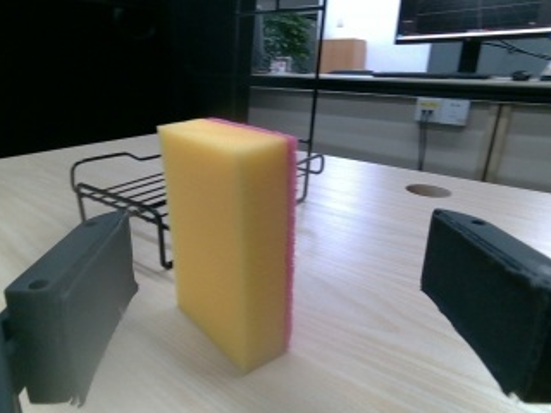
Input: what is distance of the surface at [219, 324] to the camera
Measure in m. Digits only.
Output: 0.183
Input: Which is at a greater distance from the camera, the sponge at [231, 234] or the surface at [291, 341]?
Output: surface at [291, 341]
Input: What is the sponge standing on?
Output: The sponge is standing on a light wood-grain table.
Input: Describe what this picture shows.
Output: A yellow sponge with a pink scouring side stands upright on a light wooden table between two dark gripper fingers, with a black wire rack behind it and an office area in the background.
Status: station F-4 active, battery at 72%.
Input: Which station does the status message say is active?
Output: Station F-4
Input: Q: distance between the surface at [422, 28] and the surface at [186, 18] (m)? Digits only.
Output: 1.030
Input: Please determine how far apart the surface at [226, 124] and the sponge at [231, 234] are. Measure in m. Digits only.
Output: 0.056
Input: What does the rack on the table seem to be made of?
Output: Black metal wire
